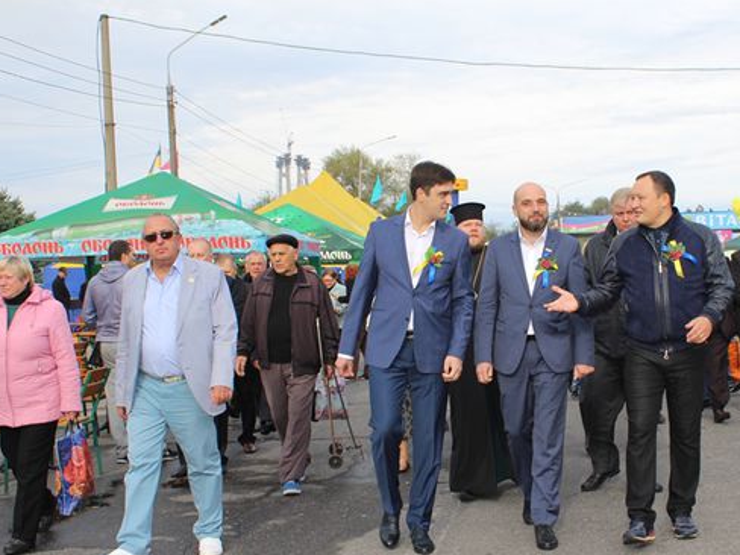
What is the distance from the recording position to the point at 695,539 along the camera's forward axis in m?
5.45

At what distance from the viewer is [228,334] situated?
5.82 metres

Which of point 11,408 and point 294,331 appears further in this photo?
point 294,331

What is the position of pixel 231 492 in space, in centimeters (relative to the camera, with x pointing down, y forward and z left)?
(168, 760, 108)

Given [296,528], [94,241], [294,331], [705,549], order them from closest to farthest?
[705,549], [296,528], [294,331], [94,241]

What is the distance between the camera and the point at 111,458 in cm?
945

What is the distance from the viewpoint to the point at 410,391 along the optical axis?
570 centimetres

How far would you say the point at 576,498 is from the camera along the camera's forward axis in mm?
6674

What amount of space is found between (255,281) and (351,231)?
1008 inches

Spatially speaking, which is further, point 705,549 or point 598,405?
point 598,405

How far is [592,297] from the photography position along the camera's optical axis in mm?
5506

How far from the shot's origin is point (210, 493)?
584cm

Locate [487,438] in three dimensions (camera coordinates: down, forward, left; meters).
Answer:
(1.17, 6.88, -0.85)

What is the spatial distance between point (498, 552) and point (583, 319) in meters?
1.46

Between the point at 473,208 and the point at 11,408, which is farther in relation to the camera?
the point at 473,208

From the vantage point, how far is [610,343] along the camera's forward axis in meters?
7.15

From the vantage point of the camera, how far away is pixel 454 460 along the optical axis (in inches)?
275

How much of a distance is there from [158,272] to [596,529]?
3076 millimetres

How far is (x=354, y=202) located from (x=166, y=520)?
1244 inches

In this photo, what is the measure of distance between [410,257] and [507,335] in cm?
77

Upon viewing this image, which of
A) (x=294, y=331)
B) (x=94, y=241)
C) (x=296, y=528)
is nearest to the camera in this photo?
(x=296, y=528)

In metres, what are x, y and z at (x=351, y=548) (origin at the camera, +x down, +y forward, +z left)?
(1.61, 5.73, 0.11)

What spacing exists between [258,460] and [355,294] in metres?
3.65
